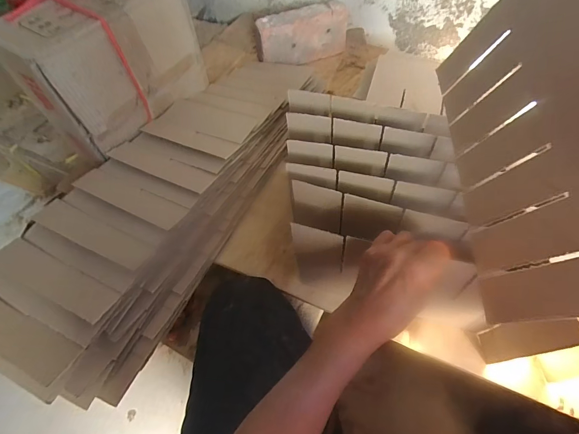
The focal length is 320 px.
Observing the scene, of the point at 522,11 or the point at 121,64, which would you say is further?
the point at 121,64

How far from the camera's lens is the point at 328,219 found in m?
0.46

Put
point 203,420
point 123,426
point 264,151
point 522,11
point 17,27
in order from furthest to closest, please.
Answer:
point 123,426, point 264,151, point 17,27, point 203,420, point 522,11

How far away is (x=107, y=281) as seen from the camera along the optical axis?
1.588 ft

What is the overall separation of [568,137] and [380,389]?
715 mm

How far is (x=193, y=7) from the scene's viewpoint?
1.05 meters

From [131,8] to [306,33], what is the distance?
0.45m

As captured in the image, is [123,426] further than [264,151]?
Yes

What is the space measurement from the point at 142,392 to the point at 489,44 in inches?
38.82

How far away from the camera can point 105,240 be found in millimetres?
504

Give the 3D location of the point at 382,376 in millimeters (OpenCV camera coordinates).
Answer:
(235, 400, 789)

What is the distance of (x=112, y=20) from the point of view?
0.50m

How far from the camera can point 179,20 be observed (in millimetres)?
590

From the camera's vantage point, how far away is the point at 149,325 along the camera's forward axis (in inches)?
20.49

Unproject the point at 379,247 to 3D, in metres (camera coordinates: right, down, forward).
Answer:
(0.094, 0.031, 0.323)

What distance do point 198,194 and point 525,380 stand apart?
56.8 centimetres

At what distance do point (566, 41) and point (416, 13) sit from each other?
25.65 inches

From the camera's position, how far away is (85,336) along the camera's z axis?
17.62 inches

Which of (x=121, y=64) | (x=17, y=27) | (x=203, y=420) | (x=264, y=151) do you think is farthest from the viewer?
(x=264, y=151)

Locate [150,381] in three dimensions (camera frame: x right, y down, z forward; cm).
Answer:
(-34.4, 41.5, 84.5)

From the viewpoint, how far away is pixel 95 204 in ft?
1.77

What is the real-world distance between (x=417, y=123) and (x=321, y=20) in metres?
0.49
